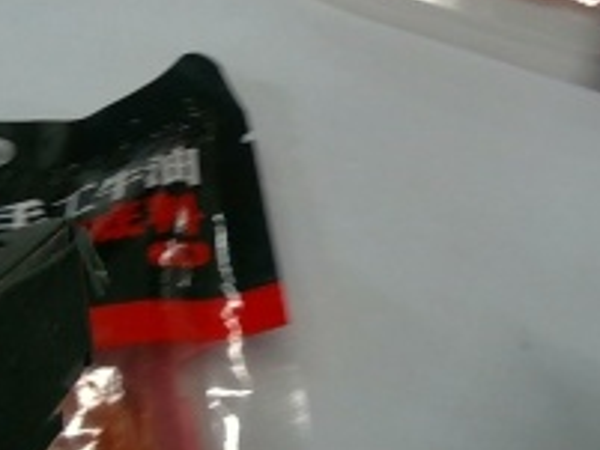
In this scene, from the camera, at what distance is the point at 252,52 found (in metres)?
0.166

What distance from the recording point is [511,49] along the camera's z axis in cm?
15.7

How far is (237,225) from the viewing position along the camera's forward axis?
13.6 centimetres

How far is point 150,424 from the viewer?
121mm

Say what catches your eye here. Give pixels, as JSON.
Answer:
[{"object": "packet", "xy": [10, 216]}]

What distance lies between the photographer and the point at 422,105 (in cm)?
15.2

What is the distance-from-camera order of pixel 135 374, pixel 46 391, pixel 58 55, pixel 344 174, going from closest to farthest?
pixel 46 391, pixel 135 374, pixel 344 174, pixel 58 55

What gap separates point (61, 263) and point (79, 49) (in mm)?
109

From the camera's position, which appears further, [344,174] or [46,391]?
[344,174]

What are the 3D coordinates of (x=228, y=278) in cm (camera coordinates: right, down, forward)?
(-1.4, 1.1, 13.1)

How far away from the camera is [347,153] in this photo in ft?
0.490

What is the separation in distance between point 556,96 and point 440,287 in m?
0.056

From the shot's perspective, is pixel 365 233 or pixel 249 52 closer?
pixel 365 233

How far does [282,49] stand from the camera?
0.166m

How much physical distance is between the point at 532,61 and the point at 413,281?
0.214 feet

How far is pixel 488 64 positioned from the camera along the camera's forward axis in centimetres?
15.5

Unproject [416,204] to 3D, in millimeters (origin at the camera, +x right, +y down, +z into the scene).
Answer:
(26, -5, 141)

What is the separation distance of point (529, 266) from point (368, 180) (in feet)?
0.130
